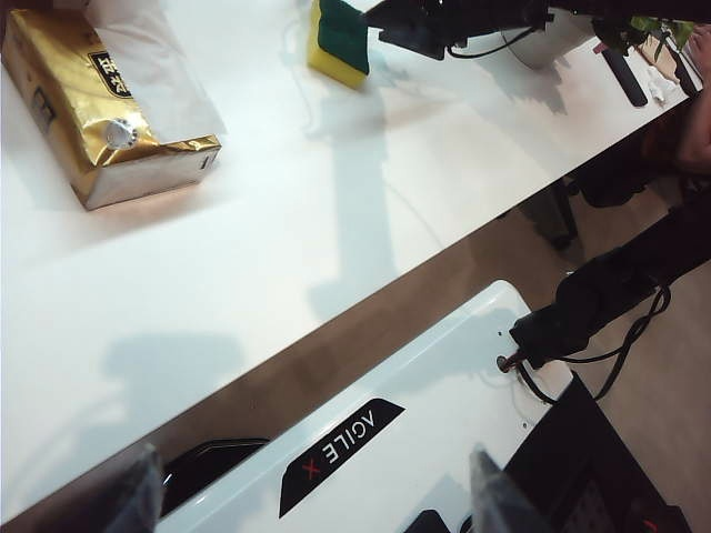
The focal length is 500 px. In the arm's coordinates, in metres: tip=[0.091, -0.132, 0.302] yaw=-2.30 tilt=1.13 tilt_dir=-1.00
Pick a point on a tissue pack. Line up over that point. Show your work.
Tissue pack: pixel (64, 74)
Spot straight below the gripper: below the picture
Offset right in the picture ≈ -0.113 m
Offset up in the picture ≈ 0.276 m
Picture right, in the arm's axes = (cos(yaw), sin(yaw)) = (cos(-2.30), sin(-2.30)) = (-0.666, -0.746)
Picture up, in the arm's axes = (-sin(yaw), cos(yaw)) = (0.746, -0.666)
Move = offset right × picture right + offset up × picture up = -0.113 × (-0.666, -0.746) + 0.276 × (0.746, -0.666) = (0.281, -0.100) m
New position = tip + move = (0.091, -0.132) + (0.281, -0.100) = (0.372, -0.232) m
Length of the move = √(0.281² + (-0.100)²) = 0.298 m
Lined up before moving (within 0.02 m)? 0.298 ≥ 0.02, so no
